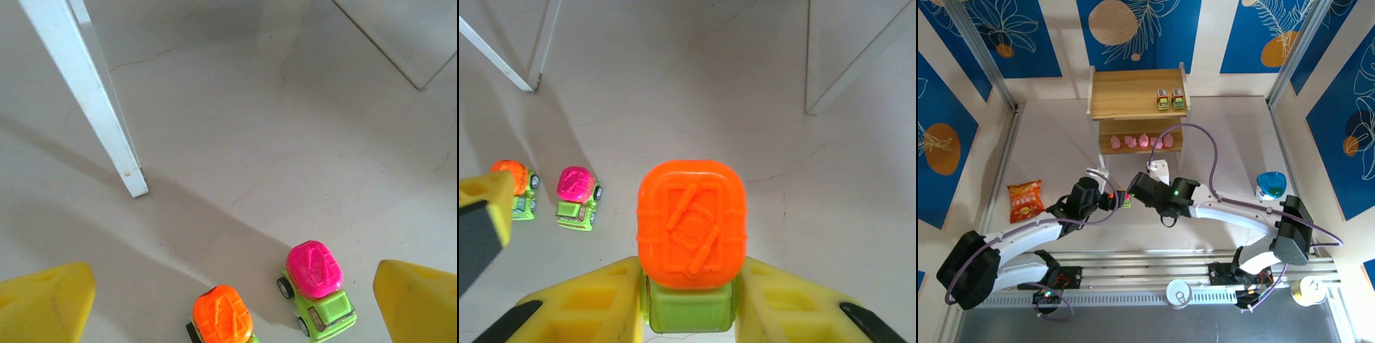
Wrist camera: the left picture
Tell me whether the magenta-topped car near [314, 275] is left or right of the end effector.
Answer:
right
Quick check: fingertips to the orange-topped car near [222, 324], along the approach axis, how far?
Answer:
1.9 cm
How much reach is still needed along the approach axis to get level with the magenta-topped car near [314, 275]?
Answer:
4.1 cm
